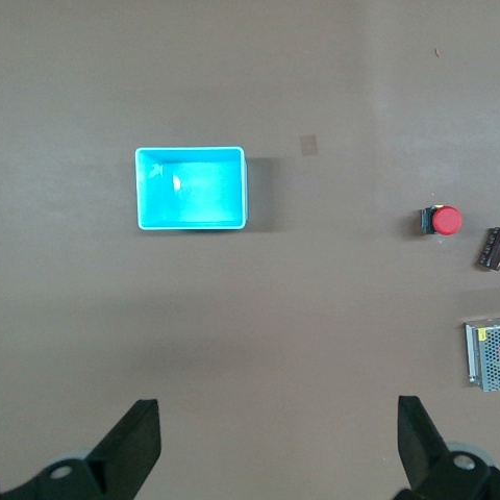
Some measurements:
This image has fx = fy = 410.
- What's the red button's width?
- 0.04 m
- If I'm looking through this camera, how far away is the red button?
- 0.53 m
